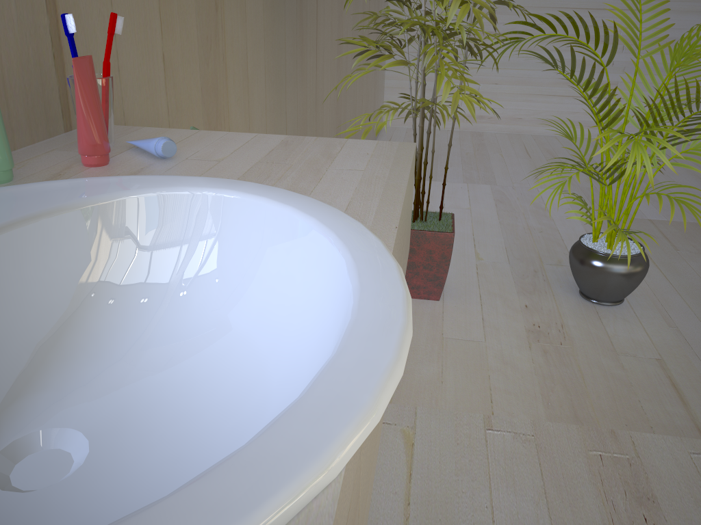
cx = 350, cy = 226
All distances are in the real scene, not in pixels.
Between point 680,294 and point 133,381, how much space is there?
2.81 m

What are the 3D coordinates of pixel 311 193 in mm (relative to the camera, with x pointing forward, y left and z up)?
(674, 44, 36)

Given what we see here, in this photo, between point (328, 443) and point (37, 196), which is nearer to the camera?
point (328, 443)

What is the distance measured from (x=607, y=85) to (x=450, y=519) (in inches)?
50.7

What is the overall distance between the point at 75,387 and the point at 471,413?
3.85ft

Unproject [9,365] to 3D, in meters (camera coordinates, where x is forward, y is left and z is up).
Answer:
(0.53, 0.30, -0.12)

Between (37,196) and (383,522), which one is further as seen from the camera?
(383,522)

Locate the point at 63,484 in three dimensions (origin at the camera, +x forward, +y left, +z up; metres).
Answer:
(0.46, 0.22, -0.20)

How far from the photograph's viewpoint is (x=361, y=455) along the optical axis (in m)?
0.37

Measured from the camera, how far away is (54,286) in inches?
22.8

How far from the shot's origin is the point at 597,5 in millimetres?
5550

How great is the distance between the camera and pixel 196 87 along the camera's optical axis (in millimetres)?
1411

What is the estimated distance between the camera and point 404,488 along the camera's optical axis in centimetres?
129

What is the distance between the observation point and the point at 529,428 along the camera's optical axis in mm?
1485

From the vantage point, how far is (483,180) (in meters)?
4.46

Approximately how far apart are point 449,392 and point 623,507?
1.61 ft

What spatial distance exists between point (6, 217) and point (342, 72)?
120 inches

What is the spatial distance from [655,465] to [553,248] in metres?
1.29

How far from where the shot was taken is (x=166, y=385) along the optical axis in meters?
0.56

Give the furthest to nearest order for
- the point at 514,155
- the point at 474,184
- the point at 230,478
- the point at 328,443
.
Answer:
the point at 514,155, the point at 474,184, the point at 328,443, the point at 230,478

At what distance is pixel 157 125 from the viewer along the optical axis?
4.03 ft

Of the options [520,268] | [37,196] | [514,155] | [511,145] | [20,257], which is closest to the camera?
[20,257]
